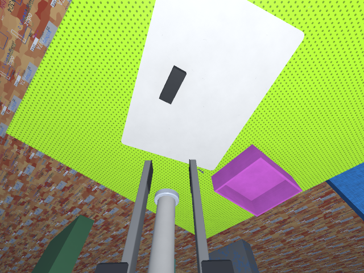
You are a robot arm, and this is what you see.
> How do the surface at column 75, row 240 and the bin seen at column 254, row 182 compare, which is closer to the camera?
the bin seen at column 254, row 182
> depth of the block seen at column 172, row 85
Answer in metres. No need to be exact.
0.37 m
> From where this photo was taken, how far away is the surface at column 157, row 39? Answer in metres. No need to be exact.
0.34 m
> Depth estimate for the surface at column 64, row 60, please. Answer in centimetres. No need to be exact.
36 cm
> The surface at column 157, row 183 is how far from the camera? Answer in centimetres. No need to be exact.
57 cm
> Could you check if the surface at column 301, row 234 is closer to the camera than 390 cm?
yes
